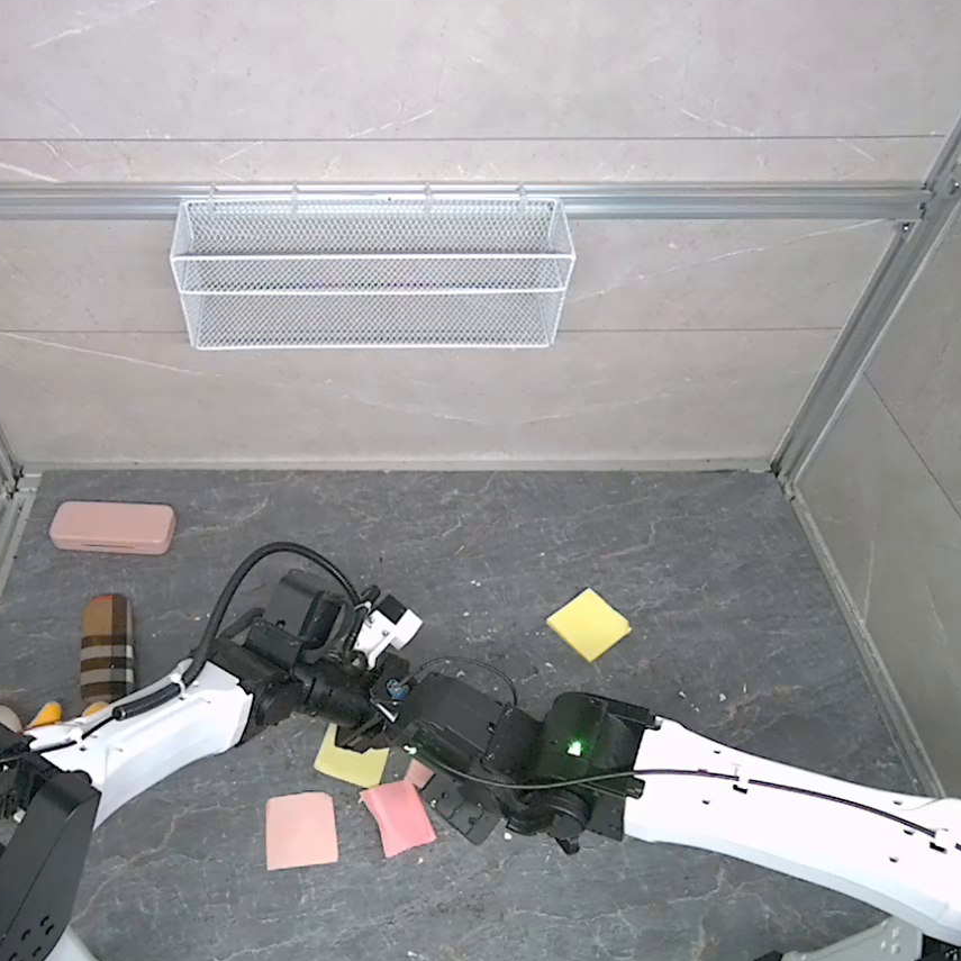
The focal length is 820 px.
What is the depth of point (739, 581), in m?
1.11
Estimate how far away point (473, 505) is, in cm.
119.1
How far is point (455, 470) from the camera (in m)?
1.24
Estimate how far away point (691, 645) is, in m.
1.04
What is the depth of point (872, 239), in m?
1.00
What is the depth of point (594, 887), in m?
0.85
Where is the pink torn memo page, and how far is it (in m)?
(300, 825), 0.889 m
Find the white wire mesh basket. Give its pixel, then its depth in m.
(428, 283), 0.902 m
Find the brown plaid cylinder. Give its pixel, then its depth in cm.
(107, 623), 102.0 cm
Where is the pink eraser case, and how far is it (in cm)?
(144, 528), 113.2 cm
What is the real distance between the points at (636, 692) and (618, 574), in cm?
17.6
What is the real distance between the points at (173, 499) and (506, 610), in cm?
50.5
